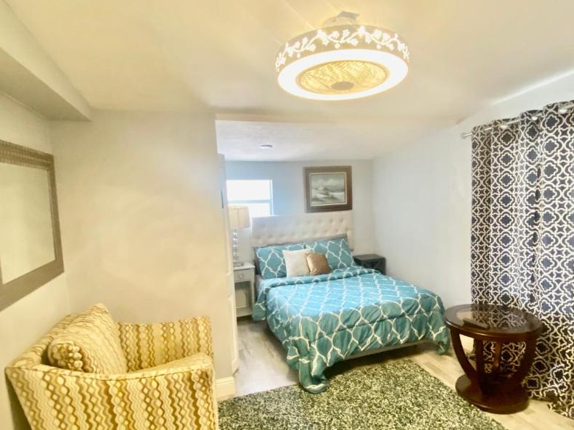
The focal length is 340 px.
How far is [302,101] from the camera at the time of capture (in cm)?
242

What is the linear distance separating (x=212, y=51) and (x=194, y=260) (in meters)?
1.52

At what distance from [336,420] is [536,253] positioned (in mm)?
1805

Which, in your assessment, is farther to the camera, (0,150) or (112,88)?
(112,88)

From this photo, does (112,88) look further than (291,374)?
No

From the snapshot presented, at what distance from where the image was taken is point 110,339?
2.12 metres

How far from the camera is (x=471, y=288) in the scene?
9.57 feet

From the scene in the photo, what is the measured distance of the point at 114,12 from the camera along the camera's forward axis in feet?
4.68

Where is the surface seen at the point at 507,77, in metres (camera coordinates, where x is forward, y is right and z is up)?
(2.07, 1.39, 0.86)

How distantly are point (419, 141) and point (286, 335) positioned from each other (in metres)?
2.55

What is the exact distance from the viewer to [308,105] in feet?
8.36

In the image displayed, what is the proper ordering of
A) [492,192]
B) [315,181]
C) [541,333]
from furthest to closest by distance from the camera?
[315,181], [492,192], [541,333]

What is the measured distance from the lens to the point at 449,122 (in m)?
3.06

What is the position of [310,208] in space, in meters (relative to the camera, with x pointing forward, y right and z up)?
(4.80, 0.36, 0.08)

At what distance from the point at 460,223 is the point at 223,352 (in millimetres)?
2404

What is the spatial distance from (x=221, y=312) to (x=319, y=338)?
2.63ft

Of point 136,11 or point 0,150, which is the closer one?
point 136,11

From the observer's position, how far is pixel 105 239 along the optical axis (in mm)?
2538

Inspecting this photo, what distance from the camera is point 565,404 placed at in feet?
6.56

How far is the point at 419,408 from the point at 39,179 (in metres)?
2.84

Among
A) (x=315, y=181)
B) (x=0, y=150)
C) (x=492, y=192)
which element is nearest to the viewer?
(x=0, y=150)

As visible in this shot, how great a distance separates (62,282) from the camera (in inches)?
95.2

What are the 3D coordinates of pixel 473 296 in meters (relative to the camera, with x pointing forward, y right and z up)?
(2.80, 1.63, -0.71)
